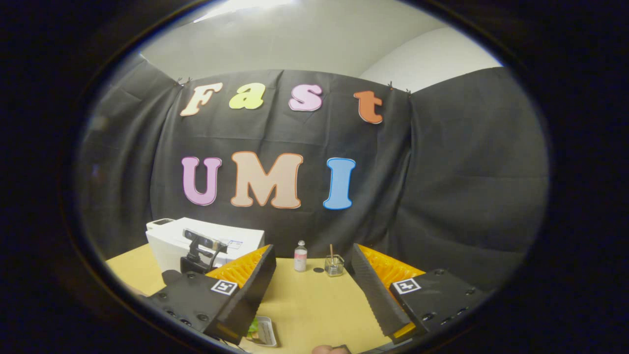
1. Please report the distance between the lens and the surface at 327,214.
81.6 centimeters
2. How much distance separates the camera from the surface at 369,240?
85.6 centimeters
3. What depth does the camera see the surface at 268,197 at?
76.8 centimeters
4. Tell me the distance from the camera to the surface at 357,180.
83.1 centimeters
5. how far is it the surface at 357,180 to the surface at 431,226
49.2 centimeters
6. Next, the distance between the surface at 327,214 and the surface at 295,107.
69.4 centimeters
